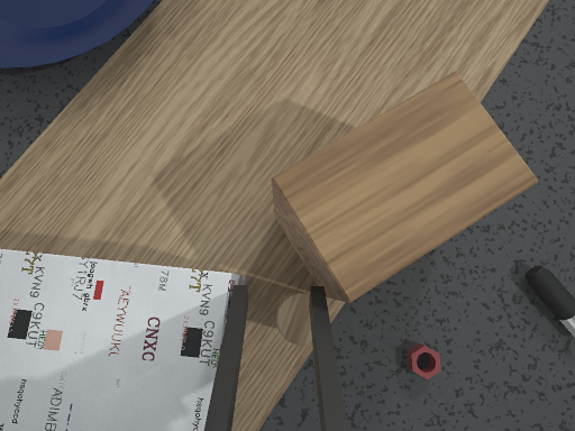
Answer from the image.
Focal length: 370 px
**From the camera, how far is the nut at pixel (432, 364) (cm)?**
That's 21.4 centimetres.

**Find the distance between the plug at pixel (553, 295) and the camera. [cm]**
Approximately 21.5 centimetres.

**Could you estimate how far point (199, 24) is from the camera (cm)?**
Around 25.7 centimetres.

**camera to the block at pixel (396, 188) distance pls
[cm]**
The depth is 14.9 centimetres.

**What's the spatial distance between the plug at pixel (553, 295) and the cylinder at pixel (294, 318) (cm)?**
About 15.4 centimetres apart.

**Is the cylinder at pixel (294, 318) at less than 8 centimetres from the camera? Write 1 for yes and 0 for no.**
0

